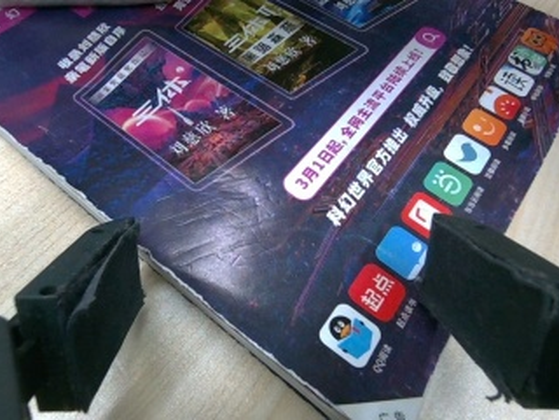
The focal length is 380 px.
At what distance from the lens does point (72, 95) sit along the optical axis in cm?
12.1

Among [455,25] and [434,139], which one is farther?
[455,25]

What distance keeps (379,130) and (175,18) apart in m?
0.089

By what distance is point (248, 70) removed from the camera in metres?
0.135

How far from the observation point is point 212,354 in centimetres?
9.7

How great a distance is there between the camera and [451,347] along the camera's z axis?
105 millimetres

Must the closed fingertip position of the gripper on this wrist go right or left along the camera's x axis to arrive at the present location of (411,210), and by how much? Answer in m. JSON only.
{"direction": "right", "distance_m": 0.038}

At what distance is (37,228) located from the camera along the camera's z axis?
0.106 m

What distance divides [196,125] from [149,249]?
44 mm

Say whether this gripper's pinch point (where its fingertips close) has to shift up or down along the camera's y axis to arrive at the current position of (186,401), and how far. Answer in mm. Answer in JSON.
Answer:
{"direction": "down", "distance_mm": 39}

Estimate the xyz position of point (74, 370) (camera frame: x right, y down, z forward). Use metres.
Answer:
(-0.033, 0.026, 0.059)

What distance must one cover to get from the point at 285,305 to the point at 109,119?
8.0cm

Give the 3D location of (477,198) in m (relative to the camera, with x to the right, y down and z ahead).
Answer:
(0.060, -0.003, 0.120)

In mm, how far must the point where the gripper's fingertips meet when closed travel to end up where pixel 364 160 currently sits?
35

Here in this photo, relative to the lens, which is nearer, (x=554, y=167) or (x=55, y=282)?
(x=55, y=282)

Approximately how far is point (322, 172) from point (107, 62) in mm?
85

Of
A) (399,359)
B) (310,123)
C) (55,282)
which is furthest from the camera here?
(310,123)

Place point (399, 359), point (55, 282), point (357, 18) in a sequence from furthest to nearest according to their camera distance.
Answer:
point (357, 18)
point (399, 359)
point (55, 282)

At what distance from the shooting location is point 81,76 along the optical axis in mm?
125

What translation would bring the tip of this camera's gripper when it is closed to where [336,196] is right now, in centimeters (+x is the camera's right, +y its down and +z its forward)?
(1.6, -1.1, 0.1)

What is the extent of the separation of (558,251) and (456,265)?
6.6 centimetres

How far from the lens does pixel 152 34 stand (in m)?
0.139

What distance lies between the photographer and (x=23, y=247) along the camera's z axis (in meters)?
0.103

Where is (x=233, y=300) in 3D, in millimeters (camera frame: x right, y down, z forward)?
(-12, 23, 96)

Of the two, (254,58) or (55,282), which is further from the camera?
(254,58)

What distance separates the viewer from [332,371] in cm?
9.0

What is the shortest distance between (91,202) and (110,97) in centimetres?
4.0
